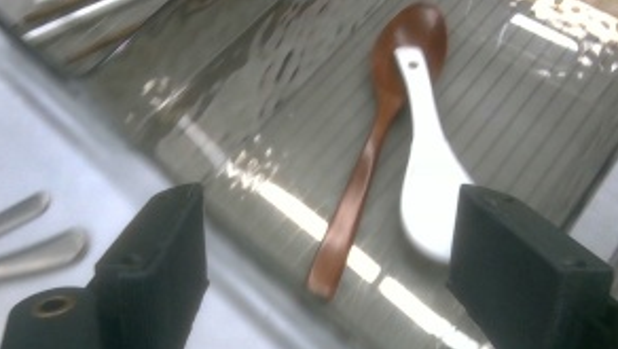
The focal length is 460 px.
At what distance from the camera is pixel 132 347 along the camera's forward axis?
6.7 cm

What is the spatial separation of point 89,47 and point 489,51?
256 millimetres

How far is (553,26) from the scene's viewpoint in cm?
29.1

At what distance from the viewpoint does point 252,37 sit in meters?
0.299

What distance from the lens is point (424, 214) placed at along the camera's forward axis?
0.231 meters

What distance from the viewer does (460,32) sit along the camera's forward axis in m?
0.293

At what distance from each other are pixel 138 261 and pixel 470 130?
9.10 inches

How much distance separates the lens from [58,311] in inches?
2.48

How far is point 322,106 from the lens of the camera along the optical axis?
27.5 centimetres

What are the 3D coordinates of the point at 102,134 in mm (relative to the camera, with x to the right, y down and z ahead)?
(-127, -25, 276)

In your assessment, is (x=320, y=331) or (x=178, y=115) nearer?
(x=320, y=331)

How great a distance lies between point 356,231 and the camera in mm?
237

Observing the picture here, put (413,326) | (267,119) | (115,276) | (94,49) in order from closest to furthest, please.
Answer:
(115,276), (413,326), (267,119), (94,49)

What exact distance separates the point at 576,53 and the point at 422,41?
0.317 ft

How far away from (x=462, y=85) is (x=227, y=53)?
0.146m

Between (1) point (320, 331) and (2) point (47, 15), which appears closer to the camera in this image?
(1) point (320, 331)

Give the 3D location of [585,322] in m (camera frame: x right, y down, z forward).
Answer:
(0.042, 0.022, 0.071)

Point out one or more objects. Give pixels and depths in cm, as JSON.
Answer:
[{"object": "brown wooden spoon", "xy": [373, 142], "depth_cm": 25.0}, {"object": "white spoon", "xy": [426, 174], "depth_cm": 23.8}]
